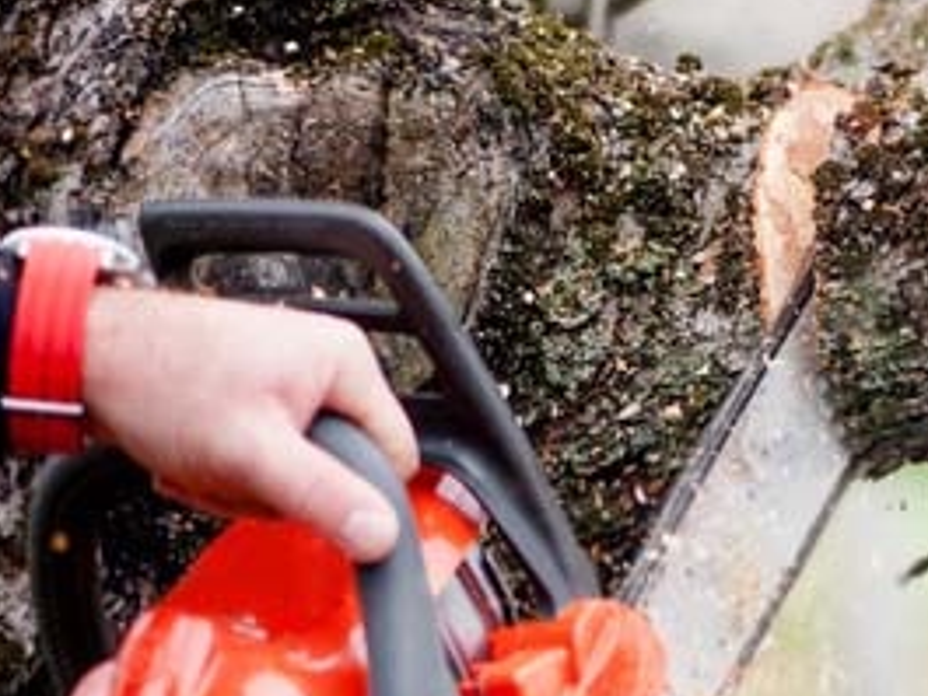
<question>How wide must the gripper open to fit around the red wristband? [cm]</question>
<answer>I'd say 2.2cm.</answer>
<question>distance from camera to the red wristband? [cm]</question>
<answer>About 105.3cm.</answer>
<question>nearer the camera? the chainsaw top handle located at (421, 316) or the chainsaw guide bar</question>
<answer>The chainsaw top handle is in front.</answer>
